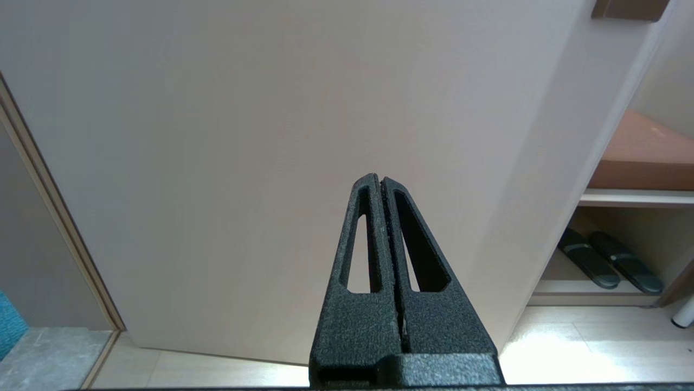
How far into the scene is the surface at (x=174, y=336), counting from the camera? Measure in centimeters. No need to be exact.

approximately 89 centimeters

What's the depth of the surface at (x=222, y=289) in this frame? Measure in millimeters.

approximately 767 millimeters

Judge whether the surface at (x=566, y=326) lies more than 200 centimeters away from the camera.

no

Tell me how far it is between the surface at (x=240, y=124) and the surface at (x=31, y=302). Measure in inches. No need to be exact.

approximately 32 inches

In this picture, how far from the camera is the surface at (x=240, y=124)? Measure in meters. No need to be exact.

approximately 0.55 meters

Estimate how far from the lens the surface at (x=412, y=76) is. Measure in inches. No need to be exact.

approximately 19 inches

